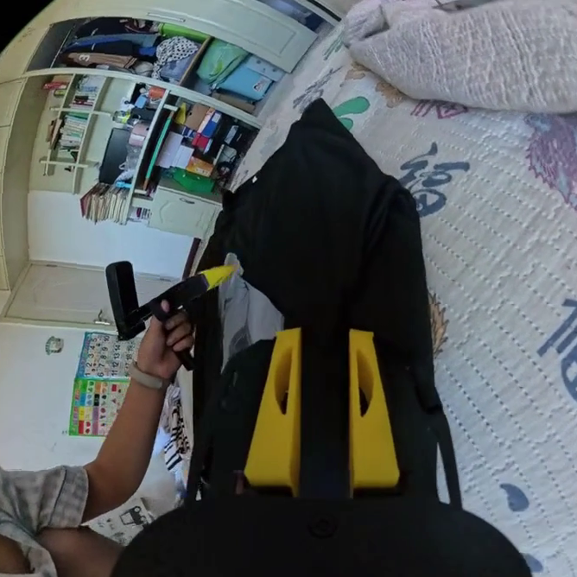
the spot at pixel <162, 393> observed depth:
13.7 in
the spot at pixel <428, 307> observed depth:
5.1 in
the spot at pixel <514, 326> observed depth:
3.4 in
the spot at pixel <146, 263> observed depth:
102.1 in
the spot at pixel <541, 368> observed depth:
2.7 in
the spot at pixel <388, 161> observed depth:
7.3 in
